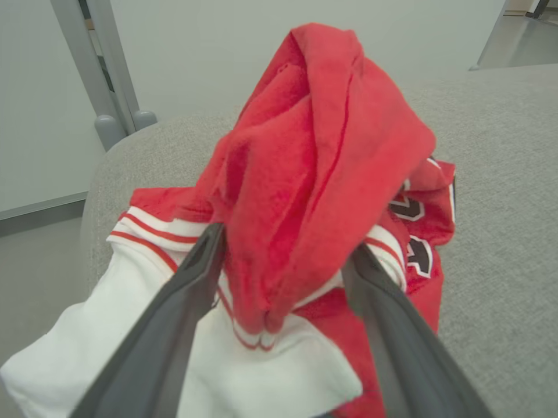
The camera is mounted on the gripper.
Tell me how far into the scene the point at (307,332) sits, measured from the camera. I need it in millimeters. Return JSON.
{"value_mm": 100}
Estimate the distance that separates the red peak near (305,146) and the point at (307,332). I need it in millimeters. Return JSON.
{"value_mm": 64}
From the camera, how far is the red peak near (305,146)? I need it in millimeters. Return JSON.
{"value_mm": 90}
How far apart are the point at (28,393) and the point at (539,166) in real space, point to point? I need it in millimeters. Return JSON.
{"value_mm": 370}
